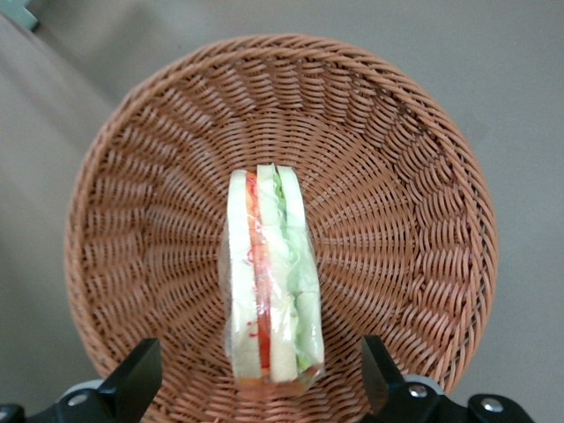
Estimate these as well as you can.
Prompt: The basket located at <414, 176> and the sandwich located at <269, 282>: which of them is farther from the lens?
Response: basket

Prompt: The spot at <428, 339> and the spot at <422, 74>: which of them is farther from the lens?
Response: spot at <422, 74>

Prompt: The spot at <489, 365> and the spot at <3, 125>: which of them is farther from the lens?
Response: spot at <3, 125>

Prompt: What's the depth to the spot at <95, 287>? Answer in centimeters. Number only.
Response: 24.8

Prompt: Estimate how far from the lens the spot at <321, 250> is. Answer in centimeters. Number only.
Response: 26.6

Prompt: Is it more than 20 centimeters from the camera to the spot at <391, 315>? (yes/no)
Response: yes

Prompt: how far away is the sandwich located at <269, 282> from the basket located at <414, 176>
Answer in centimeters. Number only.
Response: 14.1

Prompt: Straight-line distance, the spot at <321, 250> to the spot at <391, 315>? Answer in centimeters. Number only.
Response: 7.3

